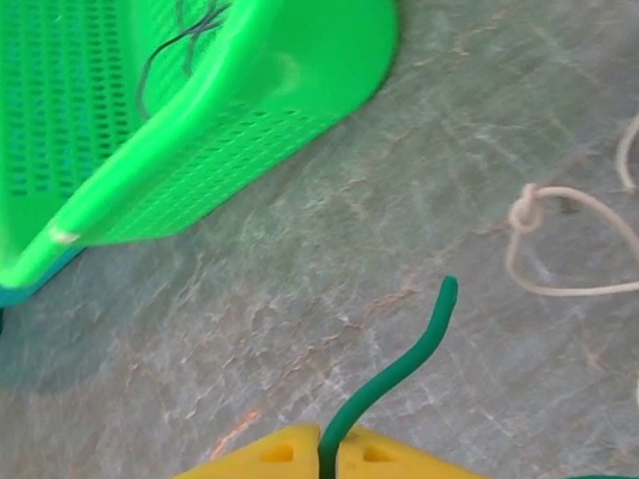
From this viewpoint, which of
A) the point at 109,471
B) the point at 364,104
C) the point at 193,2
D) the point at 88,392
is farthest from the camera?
the point at 88,392

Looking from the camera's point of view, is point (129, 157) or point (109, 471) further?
point (109, 471)

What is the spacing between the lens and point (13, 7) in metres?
0.349

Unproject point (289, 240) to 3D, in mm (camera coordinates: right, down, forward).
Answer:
(-14, 0, 267)

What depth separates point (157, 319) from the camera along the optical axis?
349 mm

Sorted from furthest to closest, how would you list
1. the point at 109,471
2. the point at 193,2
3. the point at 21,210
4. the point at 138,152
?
the point at 109,471, the point at 193,2, the point at 21,210, the point at 138,152

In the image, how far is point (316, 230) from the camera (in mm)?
255

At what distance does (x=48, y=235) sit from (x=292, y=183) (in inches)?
4.31

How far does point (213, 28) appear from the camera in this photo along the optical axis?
31.8cm

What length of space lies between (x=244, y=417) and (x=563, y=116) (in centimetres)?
20.3

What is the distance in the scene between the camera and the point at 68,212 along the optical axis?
20.7 centimetres

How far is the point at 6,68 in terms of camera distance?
1.089 feet

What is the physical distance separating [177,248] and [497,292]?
0.211 m

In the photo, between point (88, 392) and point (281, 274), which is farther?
point (88, 392)

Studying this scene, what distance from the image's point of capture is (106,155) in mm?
347

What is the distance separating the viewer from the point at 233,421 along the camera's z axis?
0.286 m

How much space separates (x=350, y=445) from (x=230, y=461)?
1.7 cm

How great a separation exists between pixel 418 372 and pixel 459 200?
67 millimetres

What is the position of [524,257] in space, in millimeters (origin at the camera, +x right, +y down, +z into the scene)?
(68, 6, 183)

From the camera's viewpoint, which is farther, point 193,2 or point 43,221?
point 193,2

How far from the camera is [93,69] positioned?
36.4 cm

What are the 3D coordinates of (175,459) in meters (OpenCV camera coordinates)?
(-0.084, 0.129, 0.322)

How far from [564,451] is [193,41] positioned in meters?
0.290
